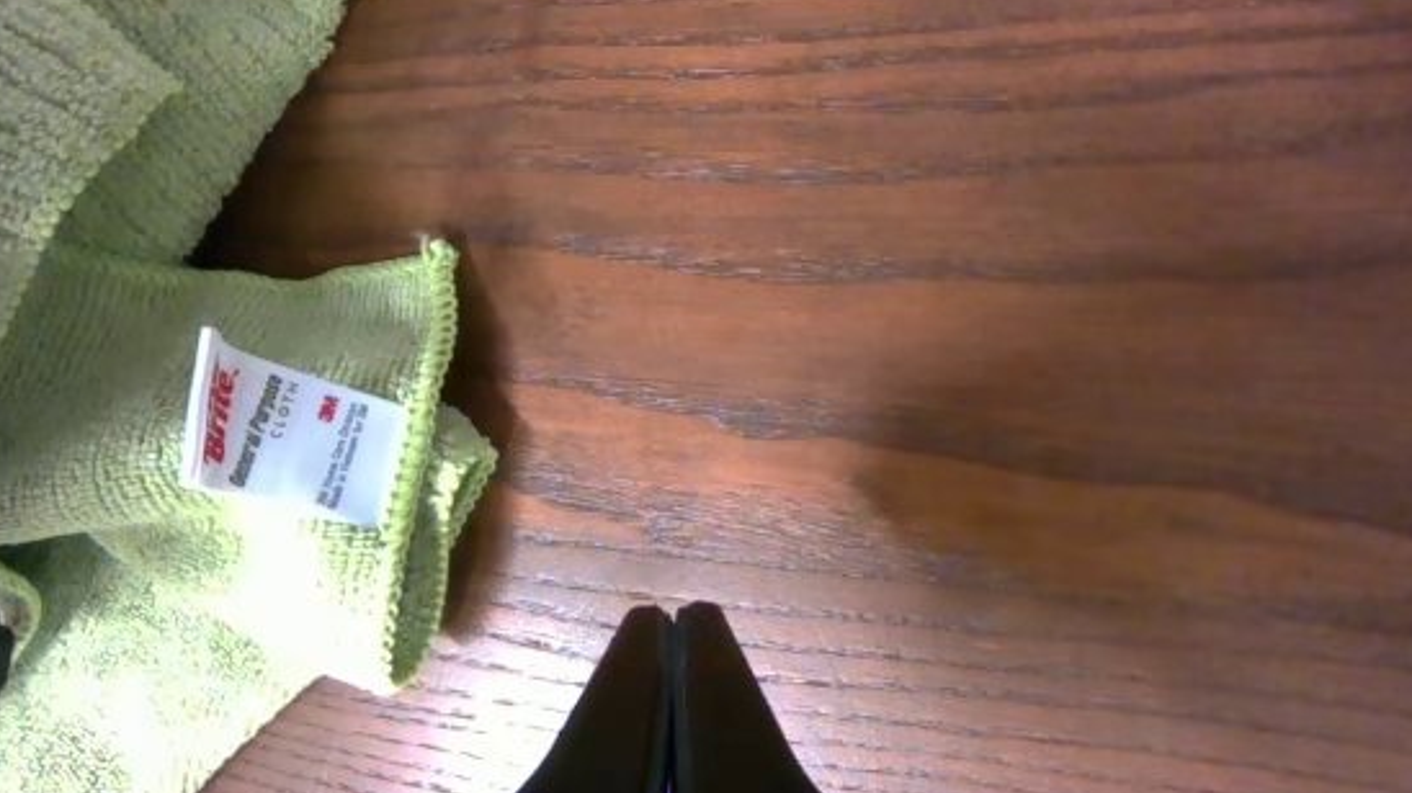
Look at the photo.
> I want a half-size crop that includes the part of the cloth seen at (x=91, y=45). Which half do I discard, right or left? Format: JSON
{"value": "right"}
> Would the cloth seen at (x=91, y=45) have to move rightward in the picture to reach its centre? Format: JSON
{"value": "yes"}
